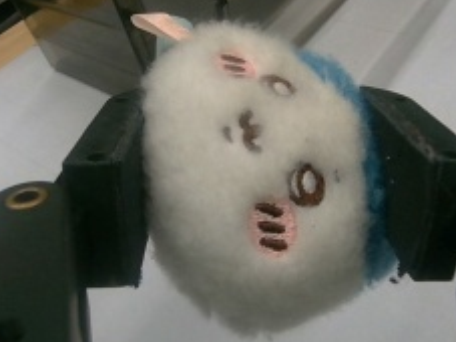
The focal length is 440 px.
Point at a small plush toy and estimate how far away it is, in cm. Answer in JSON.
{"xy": [266, 192], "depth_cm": 8.5}
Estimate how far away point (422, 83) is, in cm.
26.7
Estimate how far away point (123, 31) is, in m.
0.247
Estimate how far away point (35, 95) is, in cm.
33.4
